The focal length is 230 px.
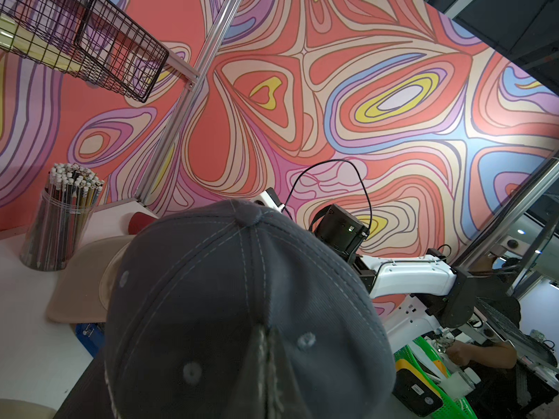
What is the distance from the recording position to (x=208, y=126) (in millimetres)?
788

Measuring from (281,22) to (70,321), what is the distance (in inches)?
33.60

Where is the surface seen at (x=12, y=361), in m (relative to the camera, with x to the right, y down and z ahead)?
(-0.377, 0.201, 0.305)

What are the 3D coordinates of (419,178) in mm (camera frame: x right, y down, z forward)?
(422, -88, 748)

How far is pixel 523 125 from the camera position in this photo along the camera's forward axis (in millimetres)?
691

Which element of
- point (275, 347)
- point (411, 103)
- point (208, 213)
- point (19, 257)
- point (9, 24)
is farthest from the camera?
point (411, 103)

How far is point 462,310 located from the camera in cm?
52.2

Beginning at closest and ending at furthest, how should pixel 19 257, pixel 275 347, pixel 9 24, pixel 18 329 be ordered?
pixel 275 347 → pixel 9 24 → pixel 18 329 → pixel 19 257

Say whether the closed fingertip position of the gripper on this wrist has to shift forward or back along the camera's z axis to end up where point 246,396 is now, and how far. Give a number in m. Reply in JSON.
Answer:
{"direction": "back", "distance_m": 0.035}

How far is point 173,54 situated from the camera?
23.32 inches

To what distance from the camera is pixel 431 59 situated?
2.233 ft

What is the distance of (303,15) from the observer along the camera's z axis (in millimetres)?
693

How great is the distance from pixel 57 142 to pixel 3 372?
39.2 cm

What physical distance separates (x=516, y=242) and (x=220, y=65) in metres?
1.028

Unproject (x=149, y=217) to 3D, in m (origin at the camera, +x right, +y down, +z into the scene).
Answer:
(-0.415, 0.022, 0.716)

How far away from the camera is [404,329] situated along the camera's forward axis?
54.4cm

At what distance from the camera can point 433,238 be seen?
0.779m

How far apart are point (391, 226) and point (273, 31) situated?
67.9cm

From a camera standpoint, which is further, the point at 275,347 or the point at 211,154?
the point at 211,154

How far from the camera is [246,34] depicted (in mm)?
720

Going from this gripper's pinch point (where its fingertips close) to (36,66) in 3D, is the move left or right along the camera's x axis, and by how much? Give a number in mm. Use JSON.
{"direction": "left", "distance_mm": 403}

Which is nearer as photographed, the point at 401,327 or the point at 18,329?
the point at 18,329

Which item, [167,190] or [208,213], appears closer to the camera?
[208,213]

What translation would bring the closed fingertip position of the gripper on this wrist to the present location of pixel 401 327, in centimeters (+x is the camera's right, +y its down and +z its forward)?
(27.4, 19.6, 45.1)

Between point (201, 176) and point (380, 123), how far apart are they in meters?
0.606

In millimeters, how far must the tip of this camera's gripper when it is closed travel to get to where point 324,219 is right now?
317

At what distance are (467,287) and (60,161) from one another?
0.899 metres
